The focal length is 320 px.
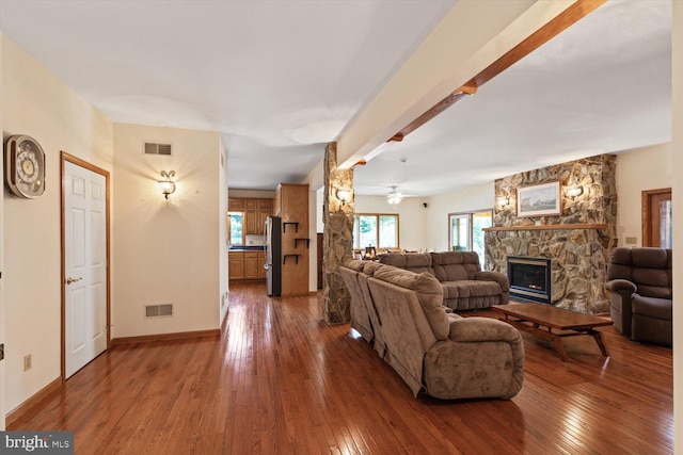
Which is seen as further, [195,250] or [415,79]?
[195,250]

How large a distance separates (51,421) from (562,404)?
3.99 meters

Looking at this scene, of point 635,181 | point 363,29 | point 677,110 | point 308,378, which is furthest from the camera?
point 635,181

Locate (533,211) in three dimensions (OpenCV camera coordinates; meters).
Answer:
(4.02, -0.34, 6.79)

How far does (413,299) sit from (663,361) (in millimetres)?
3097

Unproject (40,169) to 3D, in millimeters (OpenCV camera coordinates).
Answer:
(-2527, -483, 2707)

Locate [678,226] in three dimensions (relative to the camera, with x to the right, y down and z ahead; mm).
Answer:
(1093, -3, 1049)

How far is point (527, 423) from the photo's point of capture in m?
2.37

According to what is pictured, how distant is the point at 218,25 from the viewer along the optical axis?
2258 mm

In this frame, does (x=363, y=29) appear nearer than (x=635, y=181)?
Yes

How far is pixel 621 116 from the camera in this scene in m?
3.87

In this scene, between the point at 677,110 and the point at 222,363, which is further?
the point at 222,363

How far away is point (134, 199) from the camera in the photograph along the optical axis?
4.15 metres

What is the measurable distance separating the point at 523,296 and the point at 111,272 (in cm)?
738

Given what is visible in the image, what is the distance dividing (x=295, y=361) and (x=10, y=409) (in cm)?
225

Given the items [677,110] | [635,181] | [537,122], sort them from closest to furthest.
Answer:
1. [677,110]
2. [537,122]
3. [635,181]

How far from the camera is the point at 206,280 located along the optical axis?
4426 mm

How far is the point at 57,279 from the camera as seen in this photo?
2990mm

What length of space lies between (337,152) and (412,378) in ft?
11.0

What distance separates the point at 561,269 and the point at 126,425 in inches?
271

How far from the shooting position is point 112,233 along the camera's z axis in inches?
160

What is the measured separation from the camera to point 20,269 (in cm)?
257

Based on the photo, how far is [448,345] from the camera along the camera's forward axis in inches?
102
